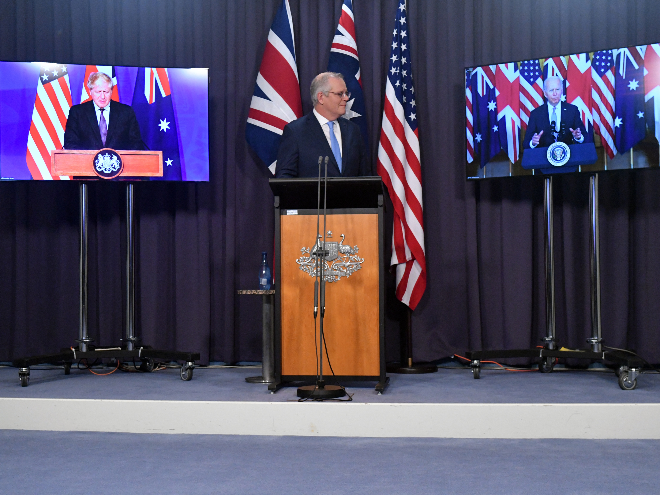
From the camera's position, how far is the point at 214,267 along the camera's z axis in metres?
4.23

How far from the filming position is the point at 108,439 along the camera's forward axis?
2538 mm

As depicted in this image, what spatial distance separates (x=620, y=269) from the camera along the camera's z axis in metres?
3.88

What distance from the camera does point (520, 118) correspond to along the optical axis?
11.5ft

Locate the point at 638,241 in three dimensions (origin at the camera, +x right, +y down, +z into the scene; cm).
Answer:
(195, -4, 388)

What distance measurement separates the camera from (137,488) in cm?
188

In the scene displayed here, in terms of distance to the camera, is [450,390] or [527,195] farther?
[527,195]

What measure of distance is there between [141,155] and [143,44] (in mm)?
1094

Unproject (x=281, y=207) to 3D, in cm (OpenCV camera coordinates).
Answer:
(-24, -20, 310)

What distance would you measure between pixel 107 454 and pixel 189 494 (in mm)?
621

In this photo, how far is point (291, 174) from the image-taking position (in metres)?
3.37

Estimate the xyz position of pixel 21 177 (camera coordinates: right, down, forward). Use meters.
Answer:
(-1.81, -0.41, 3.59)

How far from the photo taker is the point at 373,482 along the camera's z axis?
1925 mm

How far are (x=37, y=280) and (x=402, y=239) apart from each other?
8.29 feet

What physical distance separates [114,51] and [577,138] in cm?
312

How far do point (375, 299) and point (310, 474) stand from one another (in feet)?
3.81

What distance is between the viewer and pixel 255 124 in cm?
400

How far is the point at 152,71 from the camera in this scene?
3719mm

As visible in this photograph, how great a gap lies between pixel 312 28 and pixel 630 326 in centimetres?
288

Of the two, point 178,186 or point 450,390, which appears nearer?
point 450,390

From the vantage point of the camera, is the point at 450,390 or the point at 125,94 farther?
the point at 125,94
